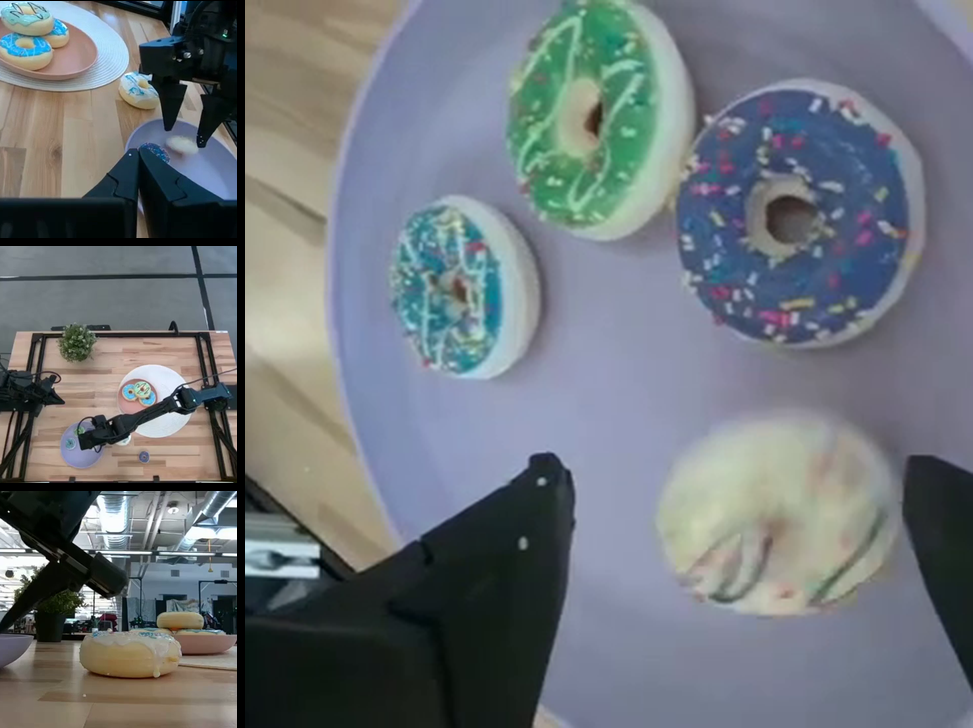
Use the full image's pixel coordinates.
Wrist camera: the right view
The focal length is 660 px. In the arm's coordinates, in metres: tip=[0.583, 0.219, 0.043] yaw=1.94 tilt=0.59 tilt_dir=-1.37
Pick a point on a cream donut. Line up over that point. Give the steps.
Cream donut: at (777, 512)
Going straight down, the gripper lands at: (800, 436)
Gap right in the picture ≈ -0.001 m
Gap up in the picture ≈ -0.015 m
Picture right, in the arm's axes = (cos(yaw), sin(yaw)) = (cos(1.94), sin(1.94)) = (-0.361, 0.933)
Picture up, in the arm's axes = (-sin(yaw), cos(yaw)) = (-0.933, -0.361)
Move = gap right × picture right + gap up × picture up = -0.001 × (-0.361, 0.933) + (-0.015) × (-0.933, -0.361) = (0.014, 0.004) m
Target = tip + move = (0.583, 0.219) + (0.014, 0.004) = (0.597, 0.223) m
Distance to move = √(0.014² + 0.004²) = 0.015 m
Already lined up (within 0.02 m)? 0.015 < 0.02, so yes
